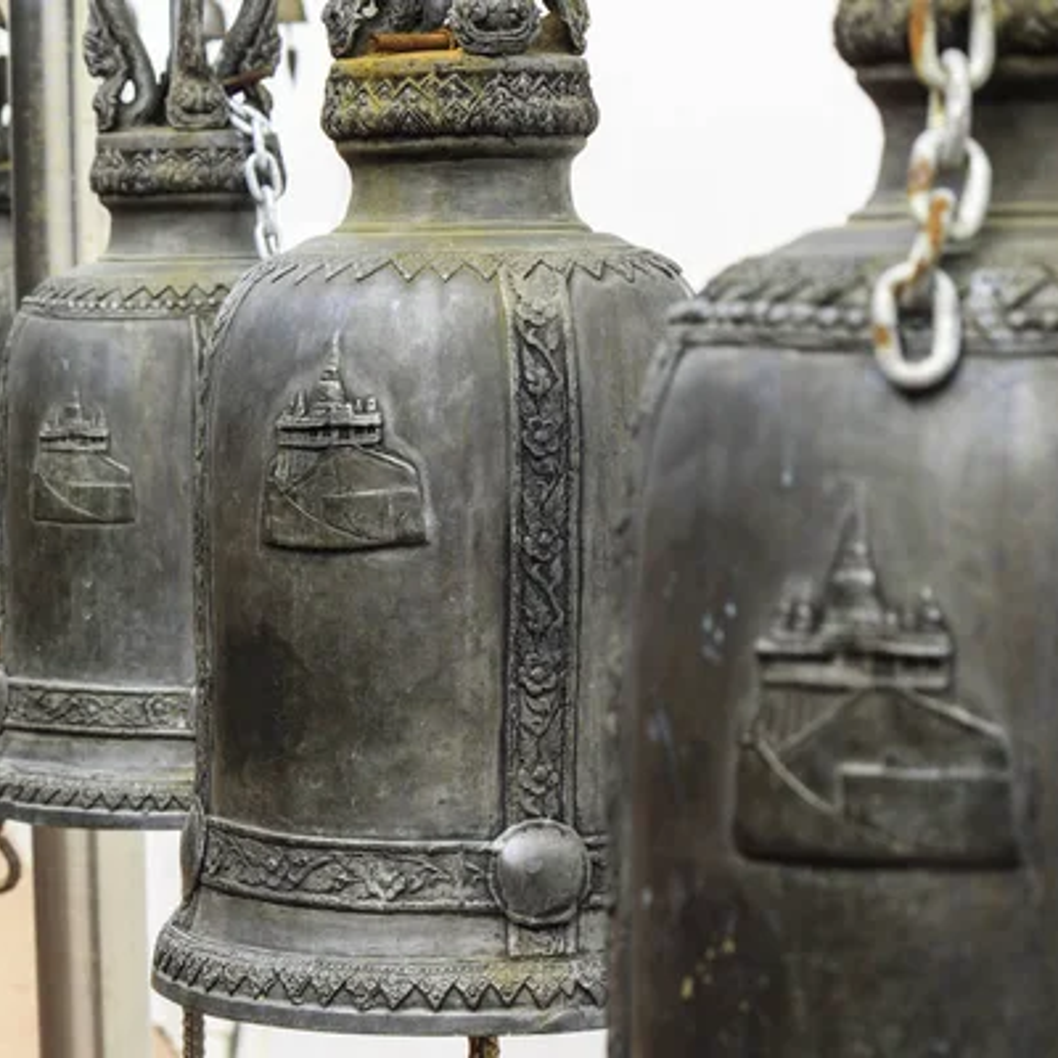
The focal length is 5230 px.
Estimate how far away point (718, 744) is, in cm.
293.7
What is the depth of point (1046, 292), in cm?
288.4
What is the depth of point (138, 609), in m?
4.444
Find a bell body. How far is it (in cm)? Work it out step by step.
Position in the image: (416, 588)
Edge pixels: (368, 1032), (472, 64)
Span in the image = √((472 - 368)² + (1032 - 64)²) = 974 px
Real span ≈ 69.2 cm
Distance = focal length · real span / span in the image = 5230 · 69.2 / 974 = 371.6 cm
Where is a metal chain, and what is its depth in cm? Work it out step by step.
Position in the image: (260, 175)
Edge pixels: (249, 104), (273, 255)
Span in the image = √((273 - 249)² + (255 - 104)²) = 153 px
Real span ≈ 13.0 cm
Distance = focal length · real span / span in the image = 5230 · 13.0 / 153 = 444.4 cm
